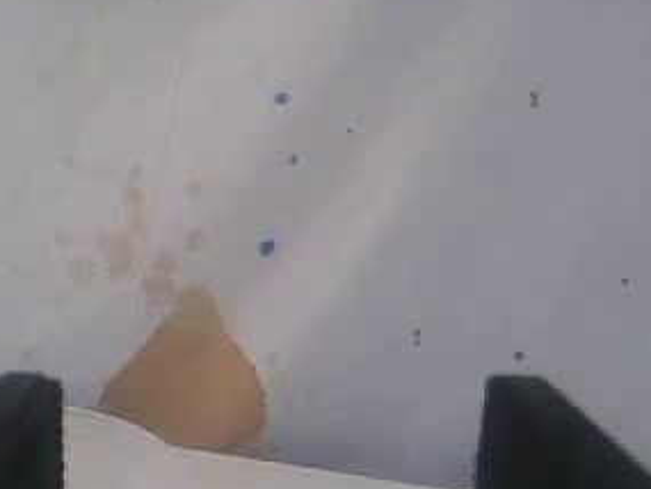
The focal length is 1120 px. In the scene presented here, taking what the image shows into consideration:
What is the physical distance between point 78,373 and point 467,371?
256 millimetres

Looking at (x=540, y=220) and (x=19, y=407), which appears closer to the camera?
(x=19, y=407)

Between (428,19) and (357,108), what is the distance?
0.233 feet

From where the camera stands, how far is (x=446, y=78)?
0.713 m

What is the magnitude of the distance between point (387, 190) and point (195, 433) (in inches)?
7.96

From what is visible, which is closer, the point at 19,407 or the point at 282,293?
the point at 19,407

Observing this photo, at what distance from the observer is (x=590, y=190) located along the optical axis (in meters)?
0.750

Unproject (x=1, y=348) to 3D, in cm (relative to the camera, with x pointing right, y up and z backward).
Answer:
(-20.6, -6.6, -71.4)

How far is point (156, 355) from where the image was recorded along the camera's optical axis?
0.730 meters

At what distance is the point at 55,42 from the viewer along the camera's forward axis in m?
0.666

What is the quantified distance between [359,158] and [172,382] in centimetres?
18.9

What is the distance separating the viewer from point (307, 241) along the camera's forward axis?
727mm

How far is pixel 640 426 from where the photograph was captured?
80.2cm

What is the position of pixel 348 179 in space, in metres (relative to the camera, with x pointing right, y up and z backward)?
(0.015, 0.042, -0.721)

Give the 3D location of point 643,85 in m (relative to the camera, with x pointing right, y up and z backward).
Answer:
(0.204, 0.103, -0.735)

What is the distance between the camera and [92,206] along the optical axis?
2.292 feet

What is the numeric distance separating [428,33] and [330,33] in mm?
62

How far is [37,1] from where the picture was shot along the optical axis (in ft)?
2.157

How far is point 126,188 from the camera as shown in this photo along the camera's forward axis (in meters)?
0.699

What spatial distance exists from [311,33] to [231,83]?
0.193 ft
